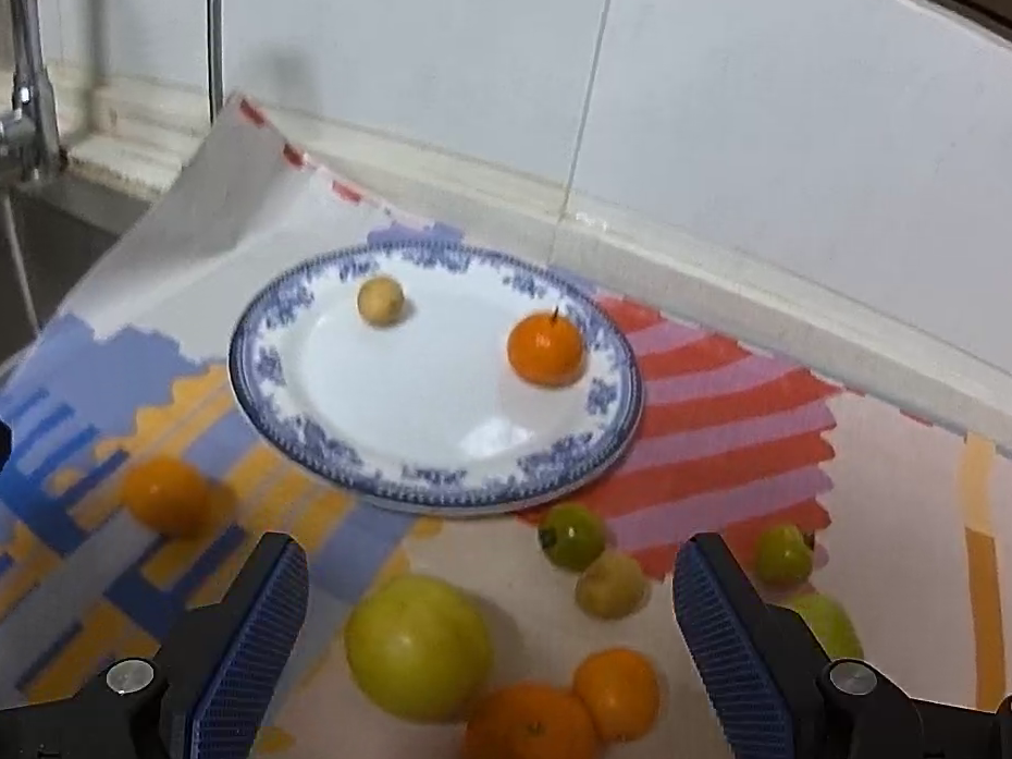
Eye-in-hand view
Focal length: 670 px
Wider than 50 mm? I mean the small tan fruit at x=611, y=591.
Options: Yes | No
No
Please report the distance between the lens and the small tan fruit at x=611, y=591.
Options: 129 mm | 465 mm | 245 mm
245 mm
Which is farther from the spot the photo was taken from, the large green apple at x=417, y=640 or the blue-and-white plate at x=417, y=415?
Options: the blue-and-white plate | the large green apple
the blue-and-white plate
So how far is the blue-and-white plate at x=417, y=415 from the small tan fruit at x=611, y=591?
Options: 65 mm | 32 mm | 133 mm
133 mm
